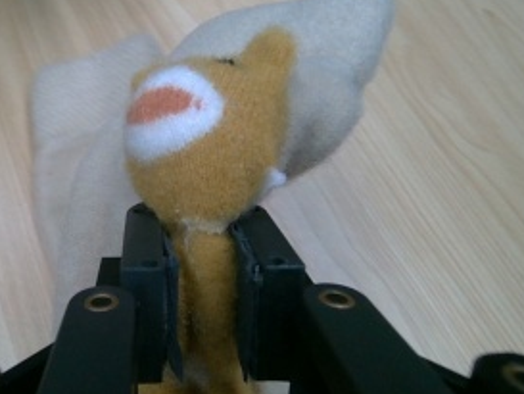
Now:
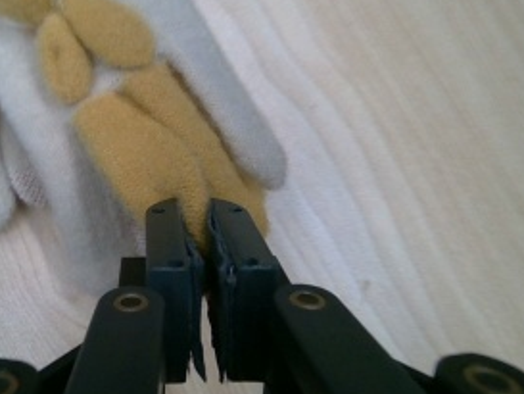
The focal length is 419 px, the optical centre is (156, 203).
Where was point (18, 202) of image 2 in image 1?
hidden
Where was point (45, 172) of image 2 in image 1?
hidden
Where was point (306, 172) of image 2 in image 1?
hidden
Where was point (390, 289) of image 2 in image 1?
out of view
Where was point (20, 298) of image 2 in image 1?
out of view
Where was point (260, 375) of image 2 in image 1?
on the gripper
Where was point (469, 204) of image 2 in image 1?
out of view
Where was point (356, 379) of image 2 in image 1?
on the gripper
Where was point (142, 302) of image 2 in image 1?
on the gripper
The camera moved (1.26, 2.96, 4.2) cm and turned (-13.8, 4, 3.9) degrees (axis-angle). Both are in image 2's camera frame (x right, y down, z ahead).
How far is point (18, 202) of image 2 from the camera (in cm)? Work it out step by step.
Match in image 1: hidden, so can't triangulate
Depth ≈ 16.0 cm
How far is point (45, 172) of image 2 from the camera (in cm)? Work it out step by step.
Match in image 1: hidden, so can't triangulate
Depth ≈ 14.3 cm
